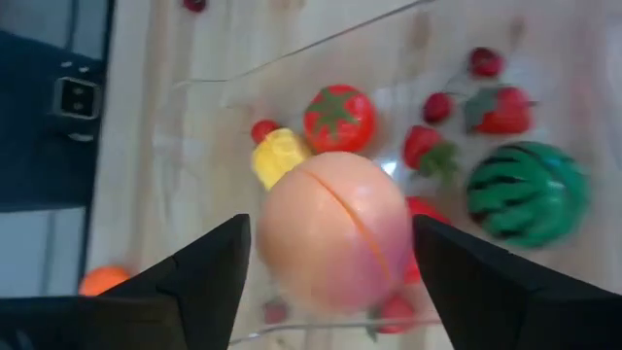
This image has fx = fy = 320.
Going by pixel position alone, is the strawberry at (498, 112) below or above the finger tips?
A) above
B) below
A)
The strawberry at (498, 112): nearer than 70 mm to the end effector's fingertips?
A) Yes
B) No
B)
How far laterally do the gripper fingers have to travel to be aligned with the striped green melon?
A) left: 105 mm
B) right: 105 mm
B)
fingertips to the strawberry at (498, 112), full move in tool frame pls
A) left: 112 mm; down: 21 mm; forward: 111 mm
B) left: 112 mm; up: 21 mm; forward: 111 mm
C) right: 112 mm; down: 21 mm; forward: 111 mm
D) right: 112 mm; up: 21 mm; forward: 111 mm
D)
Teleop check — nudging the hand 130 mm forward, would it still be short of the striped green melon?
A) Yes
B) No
B)
